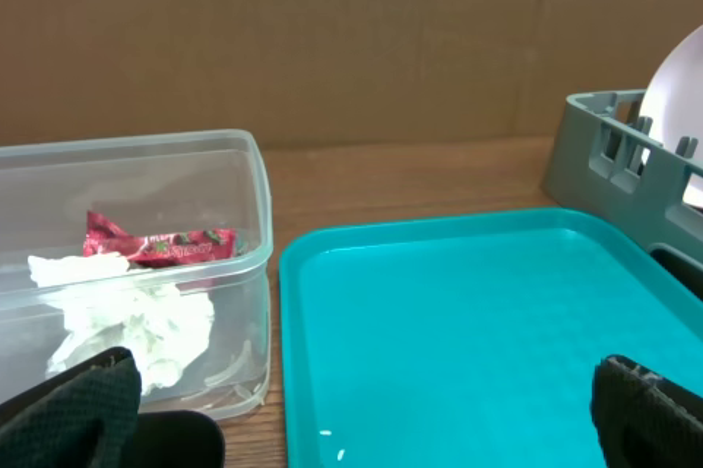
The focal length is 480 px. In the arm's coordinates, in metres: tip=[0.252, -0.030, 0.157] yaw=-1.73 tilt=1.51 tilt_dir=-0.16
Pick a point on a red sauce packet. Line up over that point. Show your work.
Red sauce packet: at (157, 250)
Where the gripper would land: below the image
Error right in the image: about -0.148 m
Error up in the image: about 0.216 m
Image right, in the arm's axes = (cos(yaw), sin(yaw)) = (cos(-1.73), sin(-1.73)) = (-0.159, -0.987)
Image up, in the arm's axes = (-sin(yaw), cos(yaw)) = (0.987, -0.159)
Move = error right * image right + error up * image up = -0.148 * (-0.159, -0.987) + 0.216 * (0.987, -0.159) = (0.237, 0.112) m
New position = tip + move = (0.252, -0.030) + (0.237, 0.112) = (0.489, 0.082) m
Distance to move = sqrt(0.237^2 + 0.112^2) = 0.262 m
Lined up before moving (within 0.02 m)? 0.262 >= 0.02, so no
